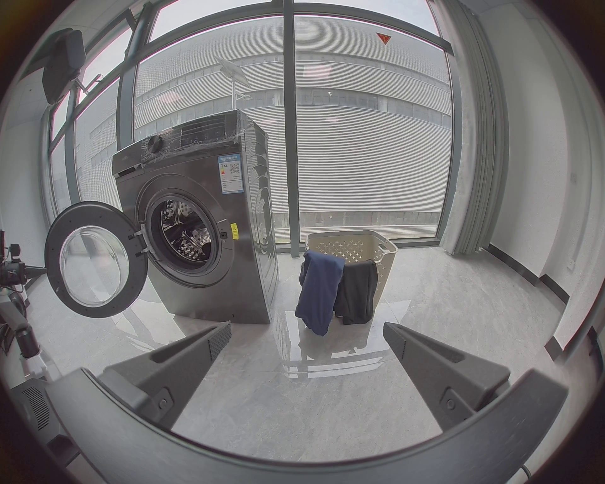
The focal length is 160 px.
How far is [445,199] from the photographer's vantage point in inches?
48.90

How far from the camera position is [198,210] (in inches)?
18.37

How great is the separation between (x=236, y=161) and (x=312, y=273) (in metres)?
0.43

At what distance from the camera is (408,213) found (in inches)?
52.20

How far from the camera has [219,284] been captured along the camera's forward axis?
59.2 cm

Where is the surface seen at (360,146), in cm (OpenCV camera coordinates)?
(42.8, -71.3, 108.1)

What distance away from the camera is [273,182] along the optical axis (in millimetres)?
1114

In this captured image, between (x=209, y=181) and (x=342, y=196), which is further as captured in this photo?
(x=342, y=196)

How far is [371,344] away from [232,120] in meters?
0.93

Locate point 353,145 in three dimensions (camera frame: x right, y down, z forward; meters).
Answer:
(0.370, -0.717, 1.075)

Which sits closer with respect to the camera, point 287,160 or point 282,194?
point 287,160

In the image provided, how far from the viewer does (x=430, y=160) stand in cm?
110.9

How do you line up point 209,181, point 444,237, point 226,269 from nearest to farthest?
point 209,181 → point 226,269 → point 444,237

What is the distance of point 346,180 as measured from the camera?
3.907 feet

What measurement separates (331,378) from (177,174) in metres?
0.86

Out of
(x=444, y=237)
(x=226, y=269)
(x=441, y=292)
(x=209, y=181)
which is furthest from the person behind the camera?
(x=444, y=237)

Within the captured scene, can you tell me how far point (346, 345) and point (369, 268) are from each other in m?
0.34

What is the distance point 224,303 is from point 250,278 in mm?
213

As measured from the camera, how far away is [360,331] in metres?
0.66

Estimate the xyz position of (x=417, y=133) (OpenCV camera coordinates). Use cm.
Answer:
(93.6, -89.2, 101.5)

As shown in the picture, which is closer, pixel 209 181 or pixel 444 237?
pixel 209 181

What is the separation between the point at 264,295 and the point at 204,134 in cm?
58.7

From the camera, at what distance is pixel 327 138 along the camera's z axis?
105.3cm
